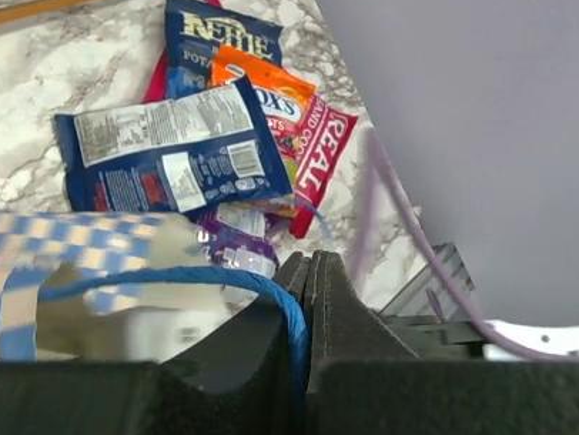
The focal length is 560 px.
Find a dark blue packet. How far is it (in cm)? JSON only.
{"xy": [198, 151], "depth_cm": 53.7}
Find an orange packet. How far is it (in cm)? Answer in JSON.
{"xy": [284, 94], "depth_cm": 63.7}
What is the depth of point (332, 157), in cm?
70.8
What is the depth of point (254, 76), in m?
0.611
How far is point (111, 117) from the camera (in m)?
0.526
